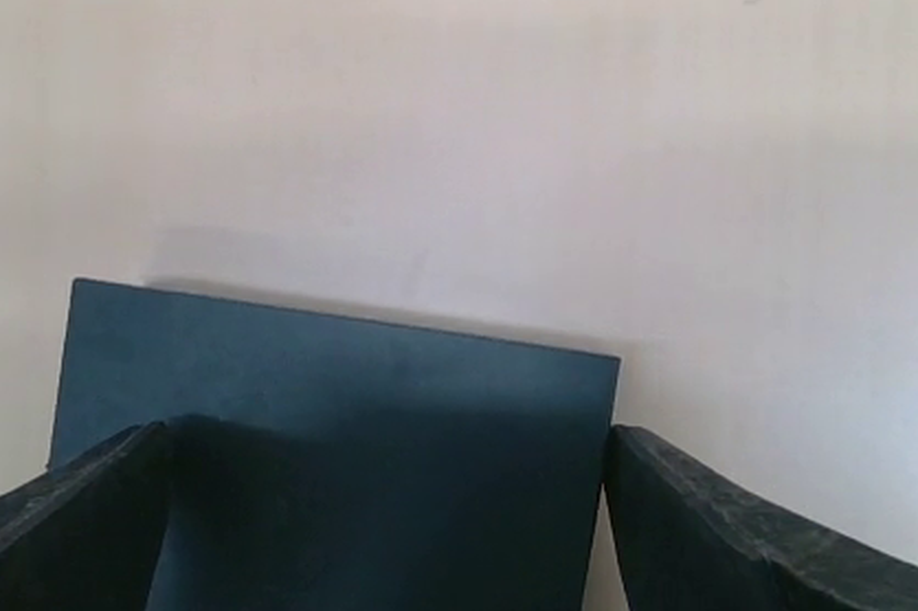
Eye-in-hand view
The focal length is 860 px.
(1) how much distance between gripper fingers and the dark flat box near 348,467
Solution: around 0.8 cm
